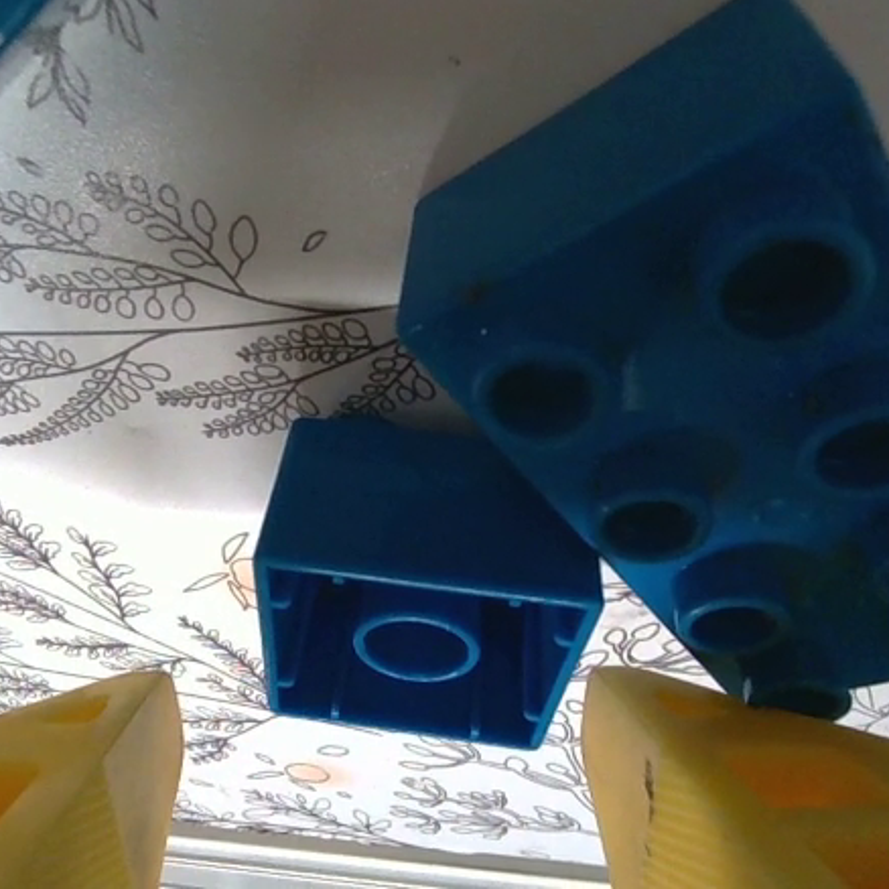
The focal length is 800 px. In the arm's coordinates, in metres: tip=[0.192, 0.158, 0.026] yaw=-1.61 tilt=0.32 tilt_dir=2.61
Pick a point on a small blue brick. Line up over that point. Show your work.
Small blue brick: pixel (419, 595)
Where the gripper would land: (383, 703)
Error right in the image ≈ 0.003 m
Error up in the image ≈ 0.022 m
Image right, in the arm's axes = (cos(yaw), sin(yaw)) = (cos(-1.61), sin(-1.61)) = (-0.039, -0.999)
Image up, in the arm's axes = (-sin(yaw), cos(yaw)) = (0.999, -0.039)
Move = error right · image right + error up · image up = 0.003 · (-0.039, -0.999) + 0.022 · (0.999, -0.039) = (0.022, -0.004) m
Goal = tip + move = (0.192, 0.158) + (0.022, -0.004) = (0.214, 0.154) m
Distance to move = √(0.022² + (-0.004)²) = 0.022 m
Already lined up (within 0.02 m)? 0.022 ≥ 0.02, so no
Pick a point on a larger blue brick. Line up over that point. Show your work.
Larger blue brick: pixel (693, 423)
Where the gripper would land: (383, 703)
Error right in the image ≈ 0.022 m
Error up in the image ≈ 0.050 m
Image right, in the arm's axes = (cos(yaw), sin(yaw)) = (cos(-1.61), sin(-1.61)) = (-0.039, -0.999)
Image up, in the arm's axes = (-sin(yaw), cos(yaw)) = (0.999, -0.039)
Move = error right · image right + error up · image up = 0.022 · (-0.039, -0.999) + 0.050 · (0.999, -0.039) = (0.049, -0.024) m
Goal = tip + move = (0.192, 0.158) + (0.049, -0.024) = (0.241, 0.134) m
Distance to move = √(0.049² + (-0.024)²) = 0.055 m
Already lined up (within 0.02 m)? 0.055 ≥ 0.02, so no
